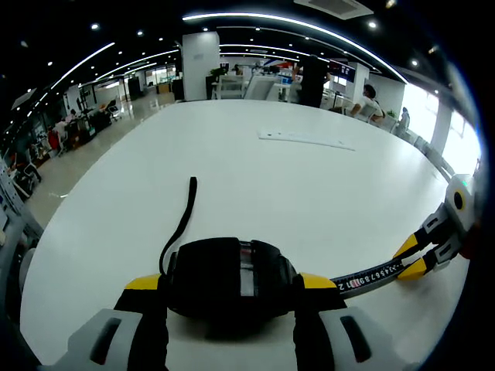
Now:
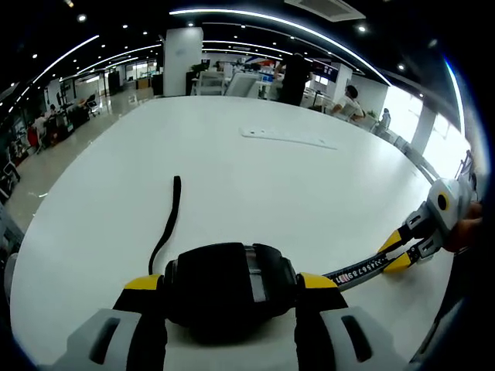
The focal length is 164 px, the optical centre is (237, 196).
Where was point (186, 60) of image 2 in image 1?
[204, 65]
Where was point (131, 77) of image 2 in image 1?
[151, 82]
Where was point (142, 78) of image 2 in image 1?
[162, 83]
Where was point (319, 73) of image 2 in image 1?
[336, 74]
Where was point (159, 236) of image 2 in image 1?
[172, 234]
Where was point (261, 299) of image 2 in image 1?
[249, 294]
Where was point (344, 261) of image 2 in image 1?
[356, 266]
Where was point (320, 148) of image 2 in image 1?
[338, 150]
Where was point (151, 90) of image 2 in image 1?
[172, 94]
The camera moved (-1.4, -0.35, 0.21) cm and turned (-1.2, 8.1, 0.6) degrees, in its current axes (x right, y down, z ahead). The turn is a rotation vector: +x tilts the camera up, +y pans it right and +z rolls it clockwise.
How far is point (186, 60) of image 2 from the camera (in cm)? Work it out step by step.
Same point in image 1: (204, 65)
Lens distortion: too large to triangulate
Estimated depth ~ 361.9 cm
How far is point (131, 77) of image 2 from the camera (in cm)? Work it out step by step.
Same point in image 1: (151, 82)
Lens distortion: too large to triangulate
Estimated depth ~ 347.9 cm
